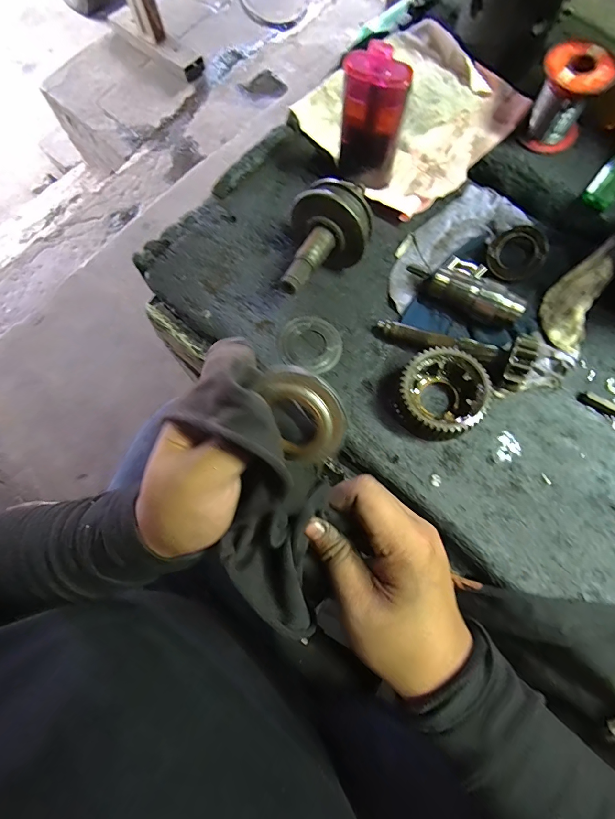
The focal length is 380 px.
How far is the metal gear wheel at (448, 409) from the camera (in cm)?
27.8
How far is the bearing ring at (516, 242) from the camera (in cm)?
29.2
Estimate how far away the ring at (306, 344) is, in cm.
30.8
